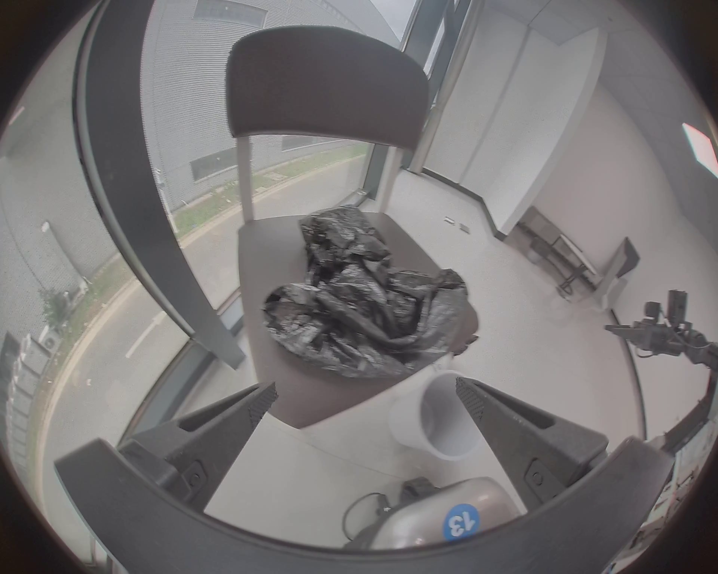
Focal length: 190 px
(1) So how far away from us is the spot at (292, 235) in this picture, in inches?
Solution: 13.8 in.
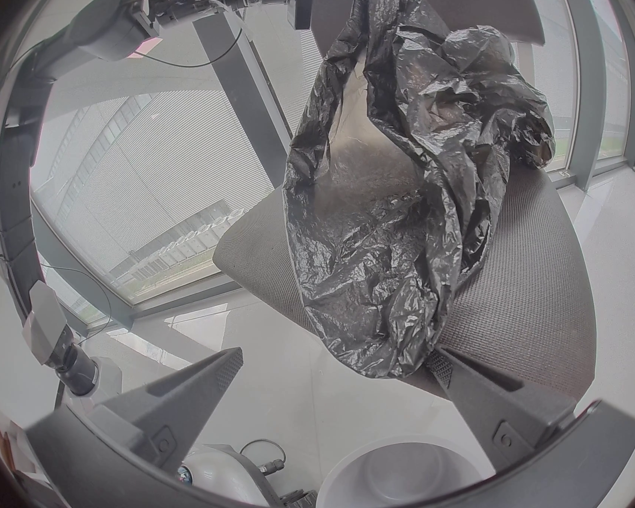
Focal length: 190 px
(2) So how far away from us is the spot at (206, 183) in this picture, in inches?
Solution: 23.4 in.
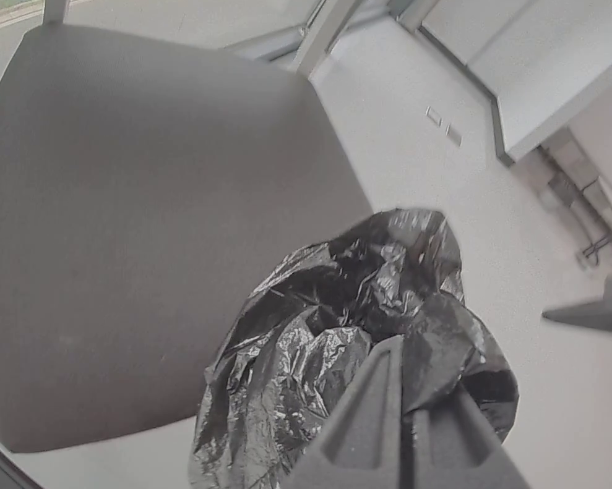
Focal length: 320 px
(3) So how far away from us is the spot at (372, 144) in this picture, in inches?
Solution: 47.3 in.
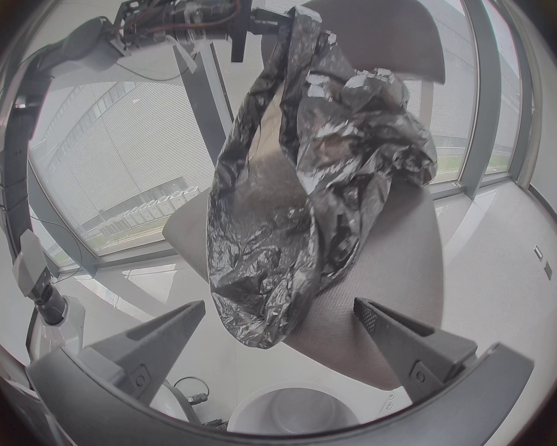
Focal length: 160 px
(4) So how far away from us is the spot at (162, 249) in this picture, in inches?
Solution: 31.1 in.
